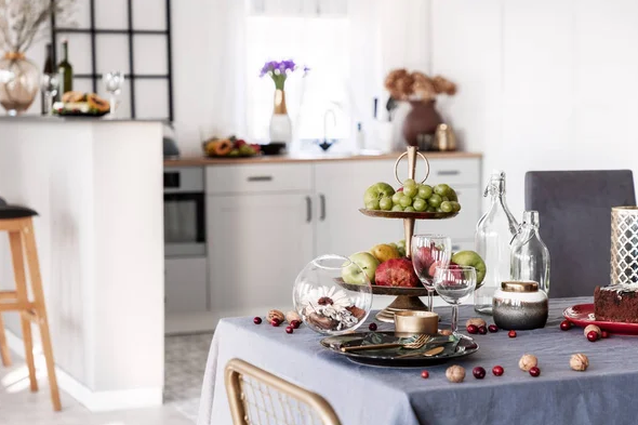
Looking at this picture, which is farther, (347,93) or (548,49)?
(347,93)

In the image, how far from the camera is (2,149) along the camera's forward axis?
17.3ft

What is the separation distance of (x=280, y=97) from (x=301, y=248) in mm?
907

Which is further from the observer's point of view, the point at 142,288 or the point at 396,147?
the point at 396,147

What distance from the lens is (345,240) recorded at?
5879 mm

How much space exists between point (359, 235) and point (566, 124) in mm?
1301

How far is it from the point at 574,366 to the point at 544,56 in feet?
12.9

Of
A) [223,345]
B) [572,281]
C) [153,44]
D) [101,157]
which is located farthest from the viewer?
[153,44]

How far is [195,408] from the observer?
4060 mm

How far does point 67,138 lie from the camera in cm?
425

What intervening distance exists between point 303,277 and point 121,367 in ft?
7.66

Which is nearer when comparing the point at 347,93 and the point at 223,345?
the point at 223,345

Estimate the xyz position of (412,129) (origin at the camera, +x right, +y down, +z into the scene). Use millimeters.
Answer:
(546, -486, 6229)

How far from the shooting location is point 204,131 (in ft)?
19.9

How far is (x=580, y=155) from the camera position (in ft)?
17.0

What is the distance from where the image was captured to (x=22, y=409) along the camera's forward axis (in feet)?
13.4

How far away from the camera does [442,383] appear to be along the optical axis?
5.25 feet

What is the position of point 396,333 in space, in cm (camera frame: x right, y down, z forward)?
(14, 22, 190)

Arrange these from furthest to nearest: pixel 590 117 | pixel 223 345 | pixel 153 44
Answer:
1. pixel 153 44
2. pixel 590 117
3. pixel 223 345

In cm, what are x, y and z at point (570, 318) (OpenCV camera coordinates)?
(48, 20, 205)

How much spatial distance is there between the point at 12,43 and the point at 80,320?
219cm

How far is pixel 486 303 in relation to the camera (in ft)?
7.34

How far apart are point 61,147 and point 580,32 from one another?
2.51m
